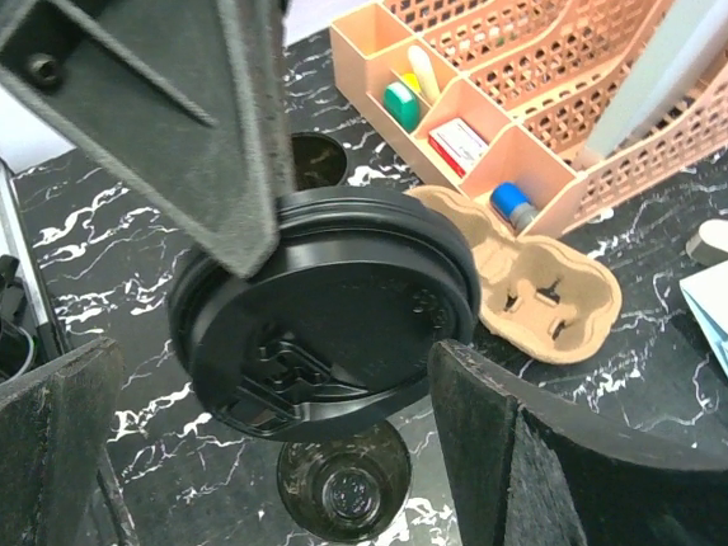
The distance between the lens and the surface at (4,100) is 61.4 centimetres.
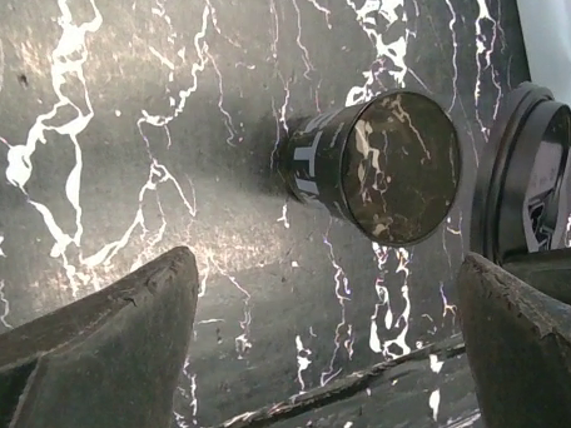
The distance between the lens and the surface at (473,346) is 12.8 centimetres.
